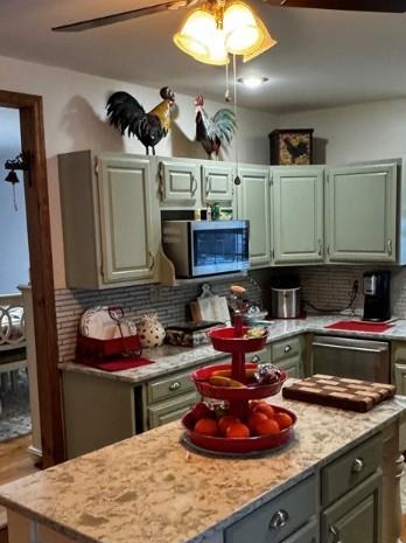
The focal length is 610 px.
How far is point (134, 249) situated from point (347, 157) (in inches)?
81.9

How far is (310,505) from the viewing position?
1780 mm

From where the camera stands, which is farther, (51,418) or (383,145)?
(383,145)

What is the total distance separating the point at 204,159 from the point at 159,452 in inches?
112

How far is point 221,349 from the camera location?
1.90m

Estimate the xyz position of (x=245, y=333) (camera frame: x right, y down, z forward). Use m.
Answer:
(0.14, 0.20, 1.92)

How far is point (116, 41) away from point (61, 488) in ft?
7.12

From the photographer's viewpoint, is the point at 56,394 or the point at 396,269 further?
the point at 396,269

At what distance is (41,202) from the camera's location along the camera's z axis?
3474mm

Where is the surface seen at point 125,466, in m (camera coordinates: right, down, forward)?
(-0.24, 0.59, 1.82)

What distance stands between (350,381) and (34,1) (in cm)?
196

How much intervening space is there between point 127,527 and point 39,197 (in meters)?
2.39

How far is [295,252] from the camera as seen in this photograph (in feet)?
15.1

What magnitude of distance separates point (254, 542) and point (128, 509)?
35cm

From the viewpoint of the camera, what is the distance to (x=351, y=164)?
174 inches

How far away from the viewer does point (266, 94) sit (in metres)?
4.29

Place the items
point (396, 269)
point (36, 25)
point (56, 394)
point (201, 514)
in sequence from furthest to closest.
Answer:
point (396, 269)
point (56, 394)
point (36, 25)
point (201, 514)

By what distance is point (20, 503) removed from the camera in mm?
1609

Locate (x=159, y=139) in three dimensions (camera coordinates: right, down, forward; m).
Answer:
(-0.27, -0.80, 3.82)

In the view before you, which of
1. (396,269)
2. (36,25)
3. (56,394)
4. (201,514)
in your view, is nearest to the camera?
(201,514)

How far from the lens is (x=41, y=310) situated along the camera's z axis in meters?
3.52

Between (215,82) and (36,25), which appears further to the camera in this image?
(215,82)

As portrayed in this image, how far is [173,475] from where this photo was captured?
173 cm
